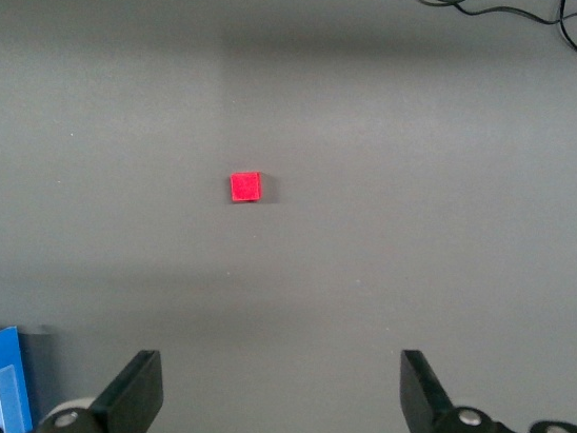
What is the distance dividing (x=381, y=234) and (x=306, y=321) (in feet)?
0.561

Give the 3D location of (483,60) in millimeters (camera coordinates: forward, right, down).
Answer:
(553, 269, -215)

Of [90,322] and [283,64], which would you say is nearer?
[283,64]

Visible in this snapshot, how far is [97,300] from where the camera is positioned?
0.614m

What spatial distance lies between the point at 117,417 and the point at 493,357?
0.626 meters

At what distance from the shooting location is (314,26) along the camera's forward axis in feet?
1.828

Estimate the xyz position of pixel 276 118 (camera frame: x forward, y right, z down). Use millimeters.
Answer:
(575, -17, -137)

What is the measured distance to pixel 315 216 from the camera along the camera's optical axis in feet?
1.932

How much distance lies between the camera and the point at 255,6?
1.827ft

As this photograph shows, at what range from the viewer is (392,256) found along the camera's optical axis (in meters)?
0.591

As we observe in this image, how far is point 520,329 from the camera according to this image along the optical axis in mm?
598

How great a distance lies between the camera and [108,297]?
24.12 inches

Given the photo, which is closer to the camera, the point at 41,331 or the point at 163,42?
the point at 163,42

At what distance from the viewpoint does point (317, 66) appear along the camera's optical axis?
1.848ft

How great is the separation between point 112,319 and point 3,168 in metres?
0.269

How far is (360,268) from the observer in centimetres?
59.5

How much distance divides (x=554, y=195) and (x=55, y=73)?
28.68 inches

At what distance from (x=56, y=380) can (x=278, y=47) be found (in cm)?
60.0

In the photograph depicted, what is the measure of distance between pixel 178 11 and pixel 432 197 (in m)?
0.438

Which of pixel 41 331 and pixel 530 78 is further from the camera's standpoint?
pixel 41 331

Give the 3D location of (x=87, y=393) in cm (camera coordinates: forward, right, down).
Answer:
(63.1, -31.1, 27.4)
